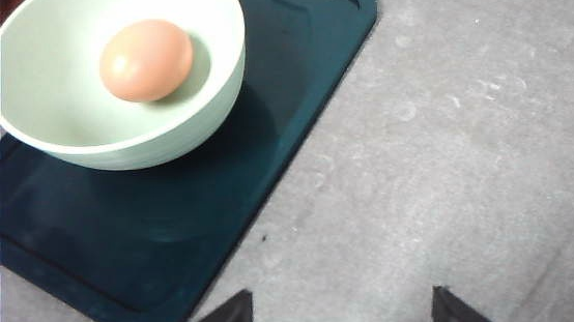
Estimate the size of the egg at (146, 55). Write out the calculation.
Real span ≈ 4.8 cm
Opposite edges: (146, 20), (146, 101)
Span in the image = 101 - 20 = 81 px
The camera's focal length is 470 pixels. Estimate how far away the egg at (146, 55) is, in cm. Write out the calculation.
Depth = focal length · real span / span in the image = 470 · 4.8 / 81 = 27.9 cm
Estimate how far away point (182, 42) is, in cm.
26.9
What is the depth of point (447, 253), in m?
0.248
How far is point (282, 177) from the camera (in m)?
0.272
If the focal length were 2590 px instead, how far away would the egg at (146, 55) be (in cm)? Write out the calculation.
Depth = focal length · real span / span in the image = 2590 · 4.8 / 81 = 153.5 cm
